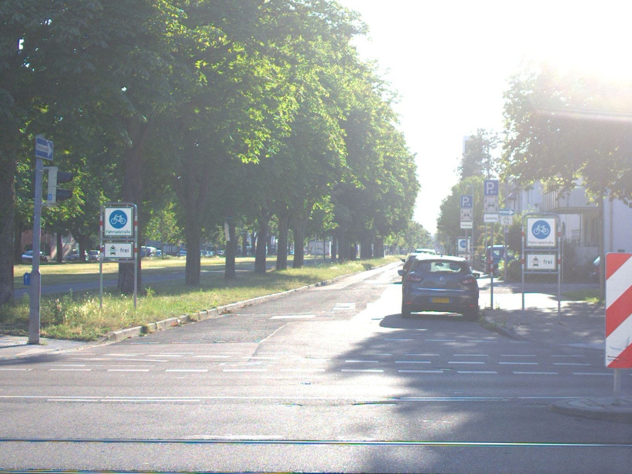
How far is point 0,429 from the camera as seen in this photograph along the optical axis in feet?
35.2

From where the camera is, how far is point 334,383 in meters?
15.2

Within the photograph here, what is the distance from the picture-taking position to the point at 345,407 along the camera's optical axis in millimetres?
12736

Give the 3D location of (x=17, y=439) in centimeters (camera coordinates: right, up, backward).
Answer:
(-227, -153, -1036)

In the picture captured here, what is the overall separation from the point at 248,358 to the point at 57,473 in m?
9.92

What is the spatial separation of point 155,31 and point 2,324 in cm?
612

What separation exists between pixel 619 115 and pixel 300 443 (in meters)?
23.8

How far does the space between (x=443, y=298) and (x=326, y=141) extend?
101ft

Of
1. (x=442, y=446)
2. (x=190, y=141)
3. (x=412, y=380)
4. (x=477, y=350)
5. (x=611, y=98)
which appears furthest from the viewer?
(x=190, y=141)

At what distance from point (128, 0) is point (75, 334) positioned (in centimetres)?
698

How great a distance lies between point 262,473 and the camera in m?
8.81

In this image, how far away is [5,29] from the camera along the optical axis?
24.8 meters

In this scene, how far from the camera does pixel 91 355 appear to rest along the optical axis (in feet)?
63.3

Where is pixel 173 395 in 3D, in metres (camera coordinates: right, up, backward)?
(-1.46, -1.61, -13.83)

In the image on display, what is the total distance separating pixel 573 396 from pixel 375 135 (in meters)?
55.7

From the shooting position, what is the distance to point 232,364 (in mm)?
17760

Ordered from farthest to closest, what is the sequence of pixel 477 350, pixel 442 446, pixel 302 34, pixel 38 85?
pixel 302 34, pixel 38 85, pixel 477 350, pixel 442 446

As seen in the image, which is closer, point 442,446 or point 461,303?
point 442,446

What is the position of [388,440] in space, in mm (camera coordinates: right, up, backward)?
(554, -1544, -10324)

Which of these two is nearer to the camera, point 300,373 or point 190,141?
point 300,373

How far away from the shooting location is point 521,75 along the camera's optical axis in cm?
4418

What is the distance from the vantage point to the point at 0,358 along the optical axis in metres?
18.7

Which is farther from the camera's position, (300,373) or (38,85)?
(38,85)
